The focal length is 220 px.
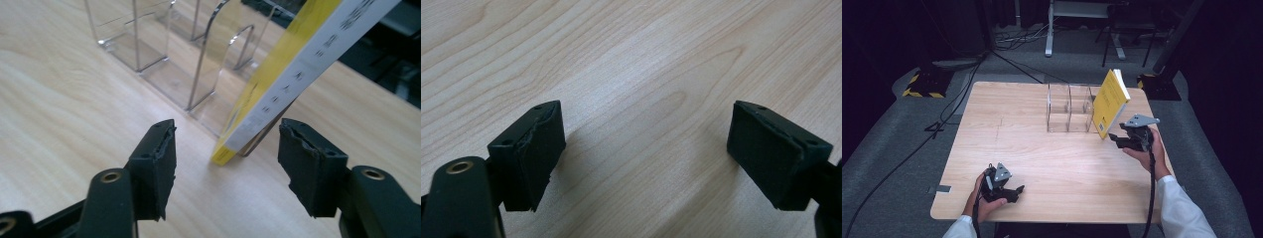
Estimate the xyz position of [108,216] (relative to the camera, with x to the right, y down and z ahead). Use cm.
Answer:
(-2.4, 2.3, 5.0)

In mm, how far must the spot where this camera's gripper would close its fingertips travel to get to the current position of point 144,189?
54

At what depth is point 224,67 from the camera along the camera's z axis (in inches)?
11.78

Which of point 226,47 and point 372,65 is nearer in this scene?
point 226,47

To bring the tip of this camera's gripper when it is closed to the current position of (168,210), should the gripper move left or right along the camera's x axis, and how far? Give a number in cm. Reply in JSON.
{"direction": "left", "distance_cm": 4.4}

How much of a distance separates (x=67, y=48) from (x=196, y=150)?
0.674 ft

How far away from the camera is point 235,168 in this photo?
22.0cm

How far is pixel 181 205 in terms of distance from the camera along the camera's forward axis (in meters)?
0.189

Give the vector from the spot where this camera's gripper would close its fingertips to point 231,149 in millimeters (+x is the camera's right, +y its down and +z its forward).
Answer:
(10, 17, 72)

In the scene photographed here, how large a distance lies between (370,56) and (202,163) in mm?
1762

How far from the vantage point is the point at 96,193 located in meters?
0.058

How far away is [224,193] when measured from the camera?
20.3 cm

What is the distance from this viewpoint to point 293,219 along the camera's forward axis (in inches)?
7.94

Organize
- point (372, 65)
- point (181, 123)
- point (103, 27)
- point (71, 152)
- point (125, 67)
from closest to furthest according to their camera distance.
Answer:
point (71, 152) → point (181, 123) → point (125, 67) → point (103, 27) → point (372, 65)

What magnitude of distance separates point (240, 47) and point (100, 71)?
201 millimetres

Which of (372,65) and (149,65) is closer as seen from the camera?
(149,65)

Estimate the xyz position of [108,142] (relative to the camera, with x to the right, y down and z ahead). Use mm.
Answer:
(-98, 22, 208)

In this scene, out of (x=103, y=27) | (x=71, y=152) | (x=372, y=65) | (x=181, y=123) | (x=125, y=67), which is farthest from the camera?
(x=372, y=65)

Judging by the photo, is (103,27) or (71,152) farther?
(103,27)

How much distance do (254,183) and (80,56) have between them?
252 millimetres

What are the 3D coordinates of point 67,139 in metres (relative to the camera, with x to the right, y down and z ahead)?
(-0.134, 0.019, 0.202)

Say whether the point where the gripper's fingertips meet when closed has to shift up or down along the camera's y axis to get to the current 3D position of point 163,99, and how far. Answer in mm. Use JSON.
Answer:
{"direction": "up", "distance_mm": 31}

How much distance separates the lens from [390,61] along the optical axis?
58.99 inches

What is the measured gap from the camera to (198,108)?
0.252 meters

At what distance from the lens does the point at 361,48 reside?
1534mm

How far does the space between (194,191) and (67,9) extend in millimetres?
311

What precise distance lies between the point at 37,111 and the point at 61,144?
4.7 cm
